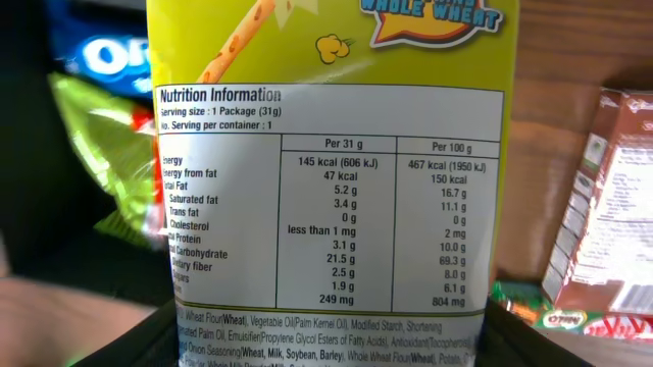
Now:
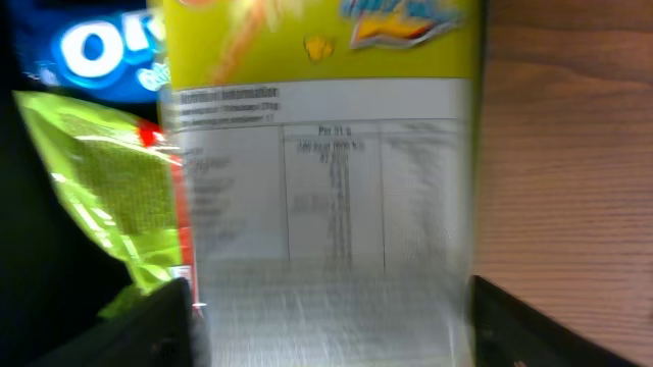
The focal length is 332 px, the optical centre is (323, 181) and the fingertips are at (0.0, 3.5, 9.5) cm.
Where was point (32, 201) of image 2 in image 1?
[54, 146]
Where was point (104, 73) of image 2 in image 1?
[113, 73]
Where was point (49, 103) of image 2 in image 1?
[72, 85]
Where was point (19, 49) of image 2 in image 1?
[54, 42]
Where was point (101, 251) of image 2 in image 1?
[98, 187]
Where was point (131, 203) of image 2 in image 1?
[124, 159]
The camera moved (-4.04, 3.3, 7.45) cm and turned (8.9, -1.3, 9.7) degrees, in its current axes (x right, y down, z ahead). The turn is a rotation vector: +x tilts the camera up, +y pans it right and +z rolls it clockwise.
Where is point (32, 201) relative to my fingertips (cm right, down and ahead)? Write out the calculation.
Match in image 1: (54, 146)
Lens distortion: small
With the camera's turn undone = (54, 146) rotated by (-8.9, 1.3, -9.7) degrees = (67, 242)
Parallax in y = 242 - 201 = 41 px
Pixels from centre = 242 - 181 = 61 px
Depth = (focal length * move down - pixels from centre * move ahead) / parallax = (332 * 3.3 - 61 * 7.45) / 41 = (1095.6 - 454.45) / 41 = 641.15 / 41 = 15.6 cm
Right of the camera ~ -13.9 cm
Down from the camera ~ 0.9 cm
From the fingertips = (right, down, depth) - fingertips = (-13.9, 0.9, 15.6) - (0.0, 3.5, 9.5) = (-13.9, -2.6, 6.1) cm
Between the fingers? no
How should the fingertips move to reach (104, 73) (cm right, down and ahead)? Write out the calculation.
Match in image 1: (113, 73)
Lens distortion: small
With the camera's turn undone = (113, 73) rotated by (-8.9, 1.3, -9.7) degrees = (119, 163)
Parallax in y = 163 - 73 = 90 px
Pixels from centre = 163 - 181 = -18 px
Depth = (focal length * move down - pixels from centre * move ahead) / parallax = (332 * 3.3 - (-18) * 7.45) / 90 = (1095.6 - (-134.1)) / 90 = 1229.7 / 90 = 13.7 cm
Right of the camera = (x - centre x) * depth / focal length = (104 - 323) * 13.7 / 332 = -9.0 cm
Down from the camera = (y - centre y) * depth / focal length = (73 - 181) * 13.7 / 332 = -4.5 cm
From the fingertips = (right, down, depth) - fingertips = (-9.0, -4.5, 13.7) - (0.0, 3.5, 9.5) = (-9.0, -8.0, 4.2) cm
Between the fingers? no
